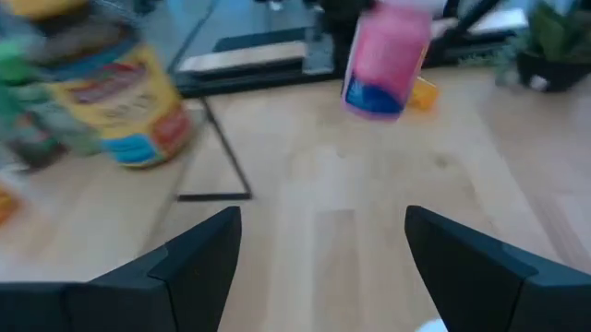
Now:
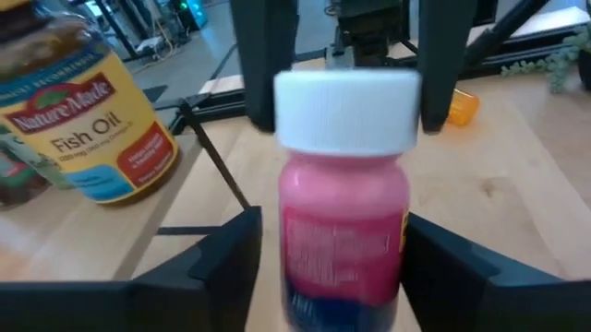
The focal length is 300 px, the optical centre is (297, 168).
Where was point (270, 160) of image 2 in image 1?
[256, 136]
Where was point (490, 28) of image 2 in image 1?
[452, 21]
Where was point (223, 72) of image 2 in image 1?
[194, 48]
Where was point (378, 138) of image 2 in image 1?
moved
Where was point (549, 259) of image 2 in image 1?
[482, 216]
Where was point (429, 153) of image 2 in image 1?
[396, 133]
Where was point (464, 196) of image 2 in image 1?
[422, 169]
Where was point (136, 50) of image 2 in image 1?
hidden
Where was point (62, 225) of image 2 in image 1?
[91, 185]
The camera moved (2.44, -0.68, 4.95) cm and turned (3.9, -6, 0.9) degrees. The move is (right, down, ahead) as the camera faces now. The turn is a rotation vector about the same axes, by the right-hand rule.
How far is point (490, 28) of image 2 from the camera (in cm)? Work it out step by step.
Same point in image 1: (452, 21)
Lens distortion: small
With the camera's turn undone = (452, 21) rotated by (-3.9, 6, -0.9) degrees = (486, 35)
Shift in y = 35 - 28 = 7 px, too small to triangulate
Depth ≈ 41.4 cm
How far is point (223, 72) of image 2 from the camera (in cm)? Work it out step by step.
Same point in image 1: (194, 48)
Lens distortion: small
With the camera's turn undone = (194, 48) rotated by (-3.9, 6, -0.9) degrees = (228, 76)
Shift in x = 228 - 223 = 5 px, too small to triangulate
Depth ≈ 302.0 cm
